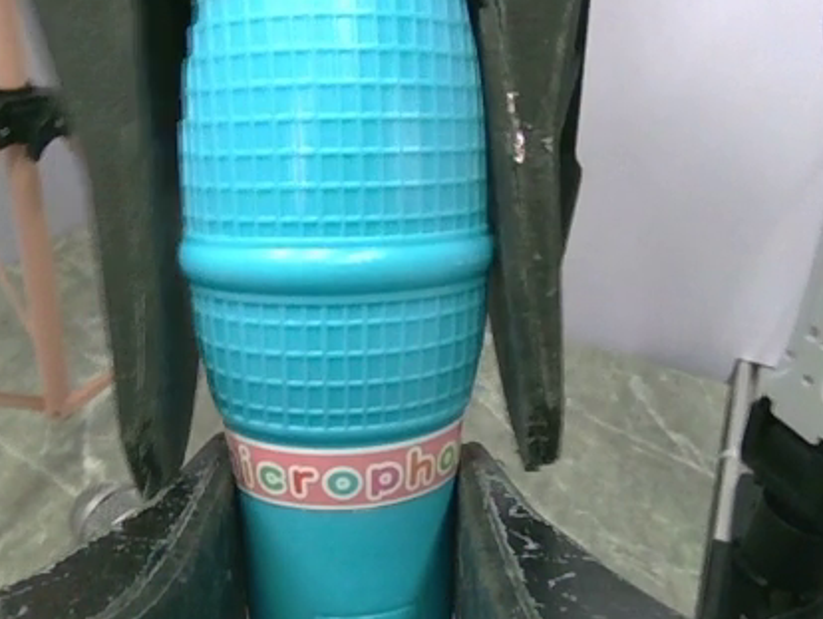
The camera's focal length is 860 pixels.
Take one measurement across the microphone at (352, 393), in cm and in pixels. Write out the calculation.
True span ≈ 3.5 cm
Edge pixels: (213, 393), (470, 393)
Apparent span = 470 - 213 = 257 px
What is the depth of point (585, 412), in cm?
74.8
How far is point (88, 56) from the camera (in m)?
0.115
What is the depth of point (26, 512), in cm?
58.7
